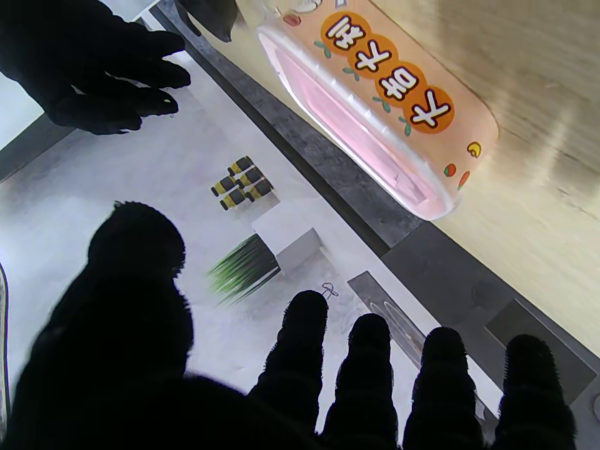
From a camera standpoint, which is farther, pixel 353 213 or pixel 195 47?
pixel 195 47

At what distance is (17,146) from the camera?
3.196ft

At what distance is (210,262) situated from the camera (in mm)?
618

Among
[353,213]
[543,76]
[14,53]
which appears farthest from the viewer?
[353,213]

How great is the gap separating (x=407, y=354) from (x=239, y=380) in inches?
10.03

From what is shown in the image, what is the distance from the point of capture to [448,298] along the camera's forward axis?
476mm

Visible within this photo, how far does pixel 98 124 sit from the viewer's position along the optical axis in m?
0.243

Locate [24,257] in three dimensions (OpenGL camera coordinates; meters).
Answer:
(-0.578, -0.068, -0.769)

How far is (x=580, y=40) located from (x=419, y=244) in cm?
43.0

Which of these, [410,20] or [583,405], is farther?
[583,405]

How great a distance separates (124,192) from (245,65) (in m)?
0.405

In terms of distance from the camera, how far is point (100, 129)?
9.66 inches

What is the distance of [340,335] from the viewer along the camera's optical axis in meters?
0.502

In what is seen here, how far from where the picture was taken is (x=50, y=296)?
697 mm

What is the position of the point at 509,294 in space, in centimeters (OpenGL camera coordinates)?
(29.4, -9.8, -45.3)

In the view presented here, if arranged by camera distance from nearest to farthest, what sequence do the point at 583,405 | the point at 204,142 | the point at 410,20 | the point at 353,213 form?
the point at 410,20 → the point at 583,405 → the point at 353,213 → the point at 204,142

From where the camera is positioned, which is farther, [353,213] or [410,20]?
[353,213]

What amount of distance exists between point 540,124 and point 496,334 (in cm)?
37.4

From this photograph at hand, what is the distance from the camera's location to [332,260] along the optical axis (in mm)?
552

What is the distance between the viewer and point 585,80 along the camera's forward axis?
120mm

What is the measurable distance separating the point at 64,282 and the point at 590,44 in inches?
32.73

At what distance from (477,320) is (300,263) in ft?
0.915

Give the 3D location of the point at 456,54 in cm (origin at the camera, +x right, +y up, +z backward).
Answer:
(8.0, 8.8, -16.9)
